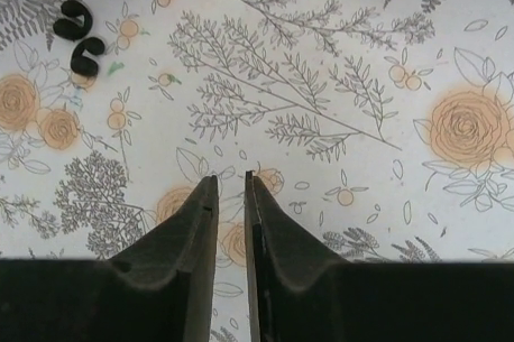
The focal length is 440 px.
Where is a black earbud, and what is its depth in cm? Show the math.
Location: (71, 28)
Opposite edges: (67, 38), (81, 4)
Size in the image = sqrt((81 - 67)^2 + (38 - 4)^2) = 37 px
Physical size ≈ 2.5 cm
Depth = focal length * physical size / size in the image = 440 * 2.5 / 37 = 29.7 cm
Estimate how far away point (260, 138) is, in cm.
26.7
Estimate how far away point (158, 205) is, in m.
0.279
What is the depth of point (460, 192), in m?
0.242
